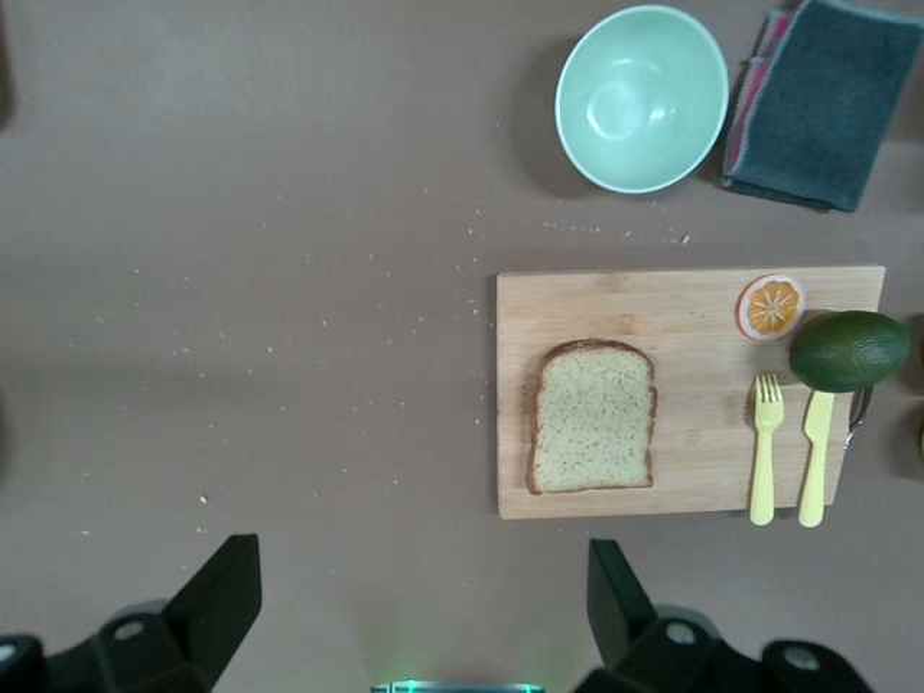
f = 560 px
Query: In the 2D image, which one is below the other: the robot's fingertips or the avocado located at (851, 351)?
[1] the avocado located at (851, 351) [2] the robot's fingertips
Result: 2
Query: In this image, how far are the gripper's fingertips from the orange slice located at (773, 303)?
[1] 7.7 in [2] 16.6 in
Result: 2
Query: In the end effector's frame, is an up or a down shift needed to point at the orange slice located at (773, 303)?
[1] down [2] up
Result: 2
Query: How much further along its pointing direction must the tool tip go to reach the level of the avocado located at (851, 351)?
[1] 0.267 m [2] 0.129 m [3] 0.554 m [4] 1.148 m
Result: 1
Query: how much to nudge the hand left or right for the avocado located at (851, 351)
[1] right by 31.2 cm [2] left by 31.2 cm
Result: 1
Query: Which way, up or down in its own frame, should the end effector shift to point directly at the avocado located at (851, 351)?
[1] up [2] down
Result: 1
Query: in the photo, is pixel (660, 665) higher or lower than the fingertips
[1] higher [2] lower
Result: 2
